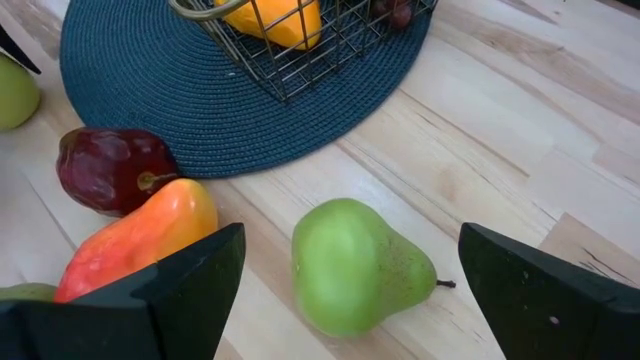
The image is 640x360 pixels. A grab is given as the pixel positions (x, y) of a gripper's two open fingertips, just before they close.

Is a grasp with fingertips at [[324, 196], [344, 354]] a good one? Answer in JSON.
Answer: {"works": true}

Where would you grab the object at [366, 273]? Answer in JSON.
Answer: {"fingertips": [[323, 196], [385, 344]]}

